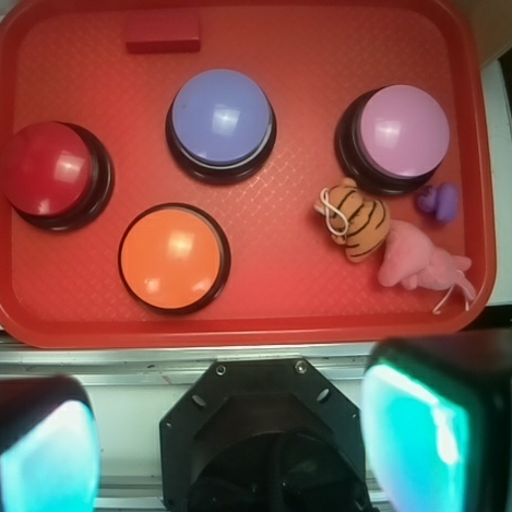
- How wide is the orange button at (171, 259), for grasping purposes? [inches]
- Approximately 3.1 inches.
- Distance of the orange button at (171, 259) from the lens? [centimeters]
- Approximately 25.1 centimeters.
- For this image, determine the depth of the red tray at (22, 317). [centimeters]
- Approximately 27.5 centimeters.
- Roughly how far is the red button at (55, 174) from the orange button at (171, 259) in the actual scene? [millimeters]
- Approximately 107 millimeters.
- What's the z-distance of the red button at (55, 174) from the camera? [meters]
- Approximately 0.256 meters.
